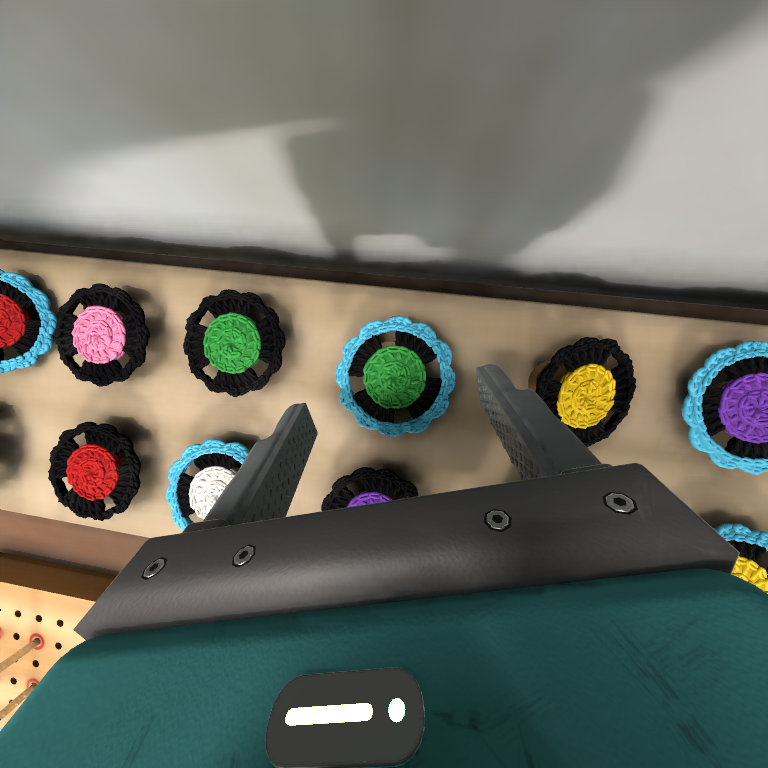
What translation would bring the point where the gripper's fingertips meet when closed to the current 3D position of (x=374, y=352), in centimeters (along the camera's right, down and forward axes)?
(-1.0, -2.8, 3.1)

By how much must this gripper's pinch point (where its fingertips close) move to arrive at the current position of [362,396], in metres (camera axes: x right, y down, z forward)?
(-0.017, -0.001, 0.033)

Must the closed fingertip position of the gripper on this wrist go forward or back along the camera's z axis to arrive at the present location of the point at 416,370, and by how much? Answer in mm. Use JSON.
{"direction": "forward", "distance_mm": 29}

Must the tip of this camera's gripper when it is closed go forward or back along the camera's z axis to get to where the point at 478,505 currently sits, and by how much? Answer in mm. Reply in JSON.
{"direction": "back", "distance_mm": 94}

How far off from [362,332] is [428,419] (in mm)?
67

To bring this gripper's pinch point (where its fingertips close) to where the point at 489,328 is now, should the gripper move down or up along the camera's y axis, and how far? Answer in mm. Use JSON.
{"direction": "up", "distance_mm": 45}

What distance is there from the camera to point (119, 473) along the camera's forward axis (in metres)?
0.203

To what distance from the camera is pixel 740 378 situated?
6.47 inches

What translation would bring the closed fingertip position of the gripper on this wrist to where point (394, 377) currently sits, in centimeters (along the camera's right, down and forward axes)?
(0.2, -1.3, 3.1)

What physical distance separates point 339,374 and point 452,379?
0.069 meters

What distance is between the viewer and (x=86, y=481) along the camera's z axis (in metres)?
0.204

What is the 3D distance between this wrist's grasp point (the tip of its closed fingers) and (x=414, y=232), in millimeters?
92

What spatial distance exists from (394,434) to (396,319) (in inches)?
2.76

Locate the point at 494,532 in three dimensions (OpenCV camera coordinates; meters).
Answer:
(0.019, 0.026, 0.053)

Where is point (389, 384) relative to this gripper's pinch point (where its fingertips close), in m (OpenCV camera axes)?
(-0.001, -0.009, 0.030)

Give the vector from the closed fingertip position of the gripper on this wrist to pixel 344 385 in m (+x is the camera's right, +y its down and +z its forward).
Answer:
(-0.029, -0.008, 0.033)

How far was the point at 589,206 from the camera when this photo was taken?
12.1 centimetres

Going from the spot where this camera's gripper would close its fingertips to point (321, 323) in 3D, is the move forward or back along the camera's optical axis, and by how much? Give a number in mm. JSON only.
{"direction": "forward", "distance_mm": 50}

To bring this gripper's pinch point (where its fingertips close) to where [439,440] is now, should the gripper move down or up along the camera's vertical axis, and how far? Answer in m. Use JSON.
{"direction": "down", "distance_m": 0.028}

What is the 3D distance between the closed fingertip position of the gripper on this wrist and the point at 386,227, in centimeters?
9.3
